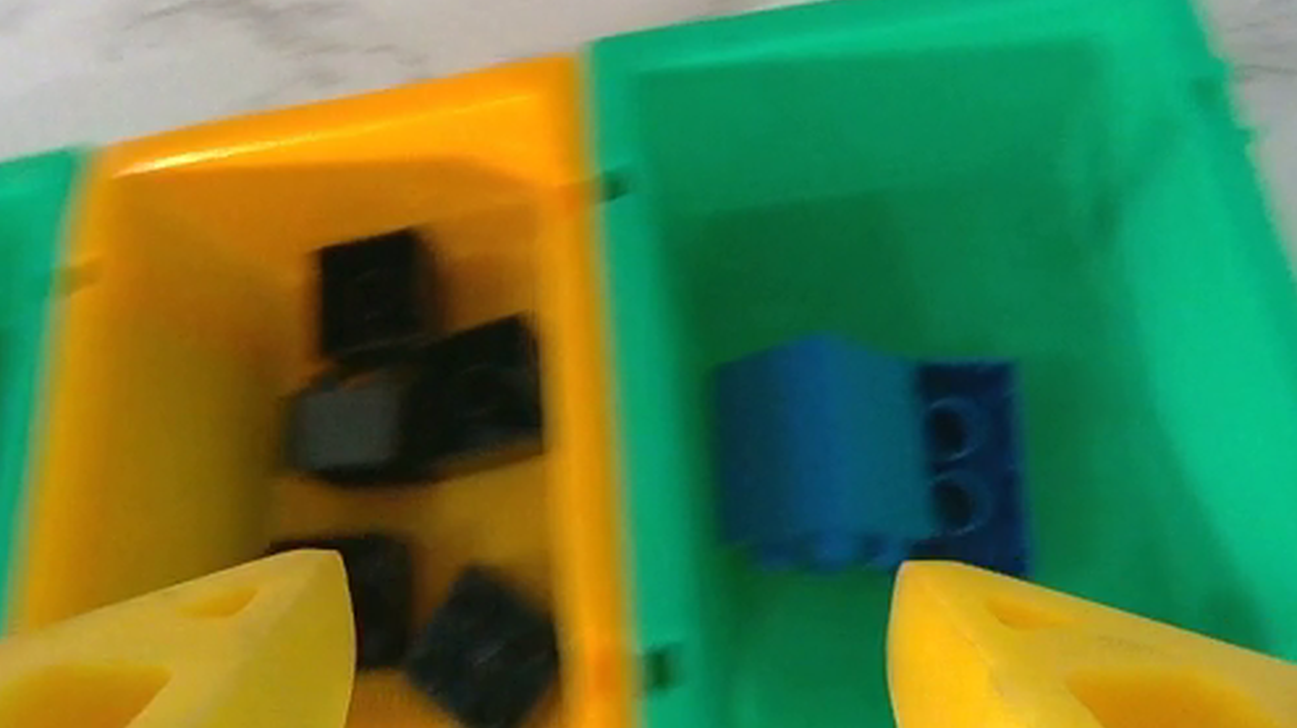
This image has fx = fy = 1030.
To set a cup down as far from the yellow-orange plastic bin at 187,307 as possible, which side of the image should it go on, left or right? right
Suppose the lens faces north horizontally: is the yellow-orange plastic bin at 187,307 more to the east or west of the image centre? west
